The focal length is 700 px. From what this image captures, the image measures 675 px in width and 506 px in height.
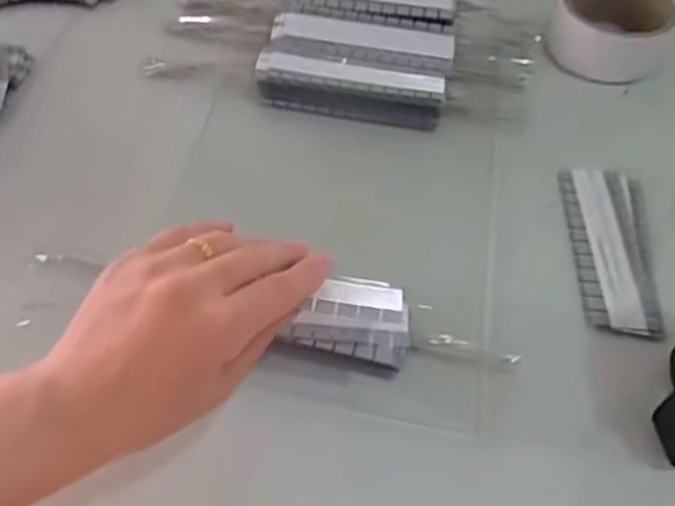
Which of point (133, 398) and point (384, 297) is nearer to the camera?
point (133, 398)

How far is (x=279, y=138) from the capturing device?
18.95 inches

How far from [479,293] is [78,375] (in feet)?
0.78

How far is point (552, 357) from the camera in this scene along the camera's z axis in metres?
0.40

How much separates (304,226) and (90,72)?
8.45 inches

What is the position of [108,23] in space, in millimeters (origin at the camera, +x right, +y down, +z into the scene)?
(-184, -185, 552)

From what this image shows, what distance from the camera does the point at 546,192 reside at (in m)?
0.47

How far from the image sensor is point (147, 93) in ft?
1.64

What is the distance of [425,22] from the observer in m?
0.53

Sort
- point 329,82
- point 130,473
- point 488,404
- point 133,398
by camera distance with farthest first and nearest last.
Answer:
point 329,82
point 488,404
point 130,473
point 133,398

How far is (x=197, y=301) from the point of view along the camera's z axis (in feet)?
0.93

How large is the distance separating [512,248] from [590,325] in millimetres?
65

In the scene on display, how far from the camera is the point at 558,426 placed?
37.3cm

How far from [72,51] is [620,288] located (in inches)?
16.62

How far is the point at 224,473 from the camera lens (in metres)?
0.34

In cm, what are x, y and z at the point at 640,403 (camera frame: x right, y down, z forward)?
(16.2, 8.1, 38.5)

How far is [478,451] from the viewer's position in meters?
0.36

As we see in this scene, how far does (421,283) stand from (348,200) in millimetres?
76

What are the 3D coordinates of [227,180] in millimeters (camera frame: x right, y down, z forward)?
(-72, -48, 455)

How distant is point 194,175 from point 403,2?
0.696ft

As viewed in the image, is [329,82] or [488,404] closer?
[488,404]

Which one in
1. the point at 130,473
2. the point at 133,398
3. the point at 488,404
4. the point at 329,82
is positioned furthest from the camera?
the point at 329,82
